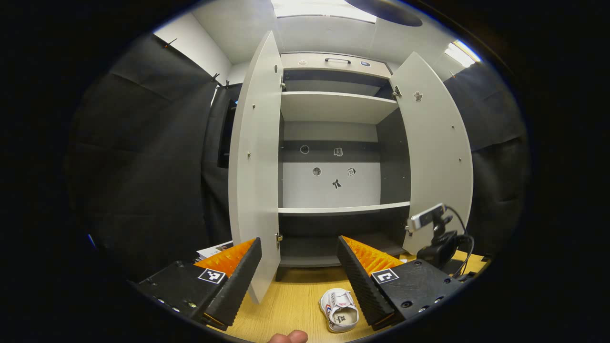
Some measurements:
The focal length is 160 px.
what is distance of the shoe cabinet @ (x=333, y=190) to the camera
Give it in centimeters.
about 72.2 centimeters
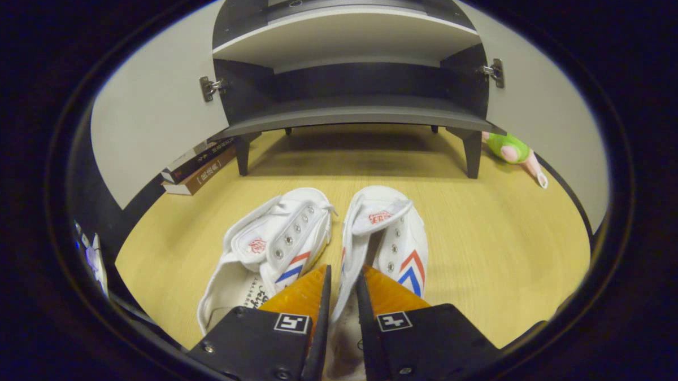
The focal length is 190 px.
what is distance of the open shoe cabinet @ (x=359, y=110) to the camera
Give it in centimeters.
about 22.4 centimeters
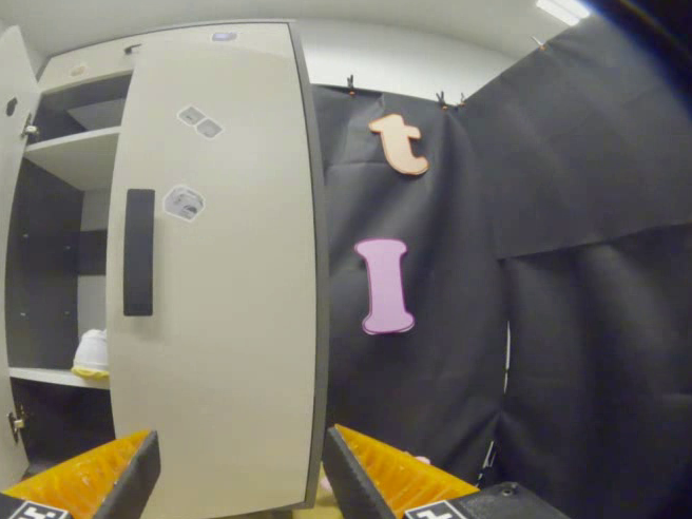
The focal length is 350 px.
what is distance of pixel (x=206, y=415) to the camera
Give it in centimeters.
about 32.9 centimeters
